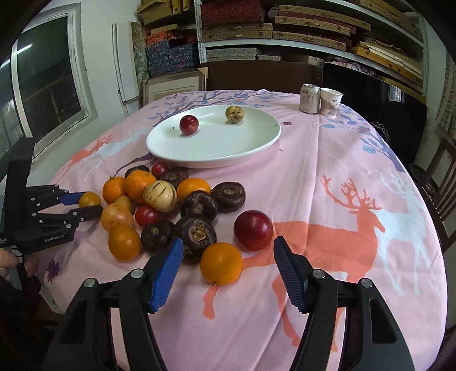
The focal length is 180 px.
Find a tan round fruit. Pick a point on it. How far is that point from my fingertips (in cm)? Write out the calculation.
Where the fingertips would meet: pixel (230, 242), depth ≈ 12.9 cm
Tan round fruit: pixel (160, 195), depth ≈ 18.0 cm
Forward = object depth - fingertip depth = 18.0 - 12.9 = 5.1 cm
Right of the fingertips ≈ -7.5 cm
Down from the fingertips ≈ -3.6 cm
Total distance = √(forward² + right² + down²) = √(5.1² + (-7.5)² + (-3.6)²) = 9.8 cm
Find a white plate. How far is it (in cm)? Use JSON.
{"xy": [219, 143], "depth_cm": 31.6}
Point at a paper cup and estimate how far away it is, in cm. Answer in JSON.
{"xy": [331, 97], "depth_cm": 38.8}
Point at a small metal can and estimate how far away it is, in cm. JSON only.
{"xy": [309, 103], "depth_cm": 44.0}
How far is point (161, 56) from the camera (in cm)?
117.5
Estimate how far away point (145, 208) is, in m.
0.18
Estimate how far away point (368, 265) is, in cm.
13.1
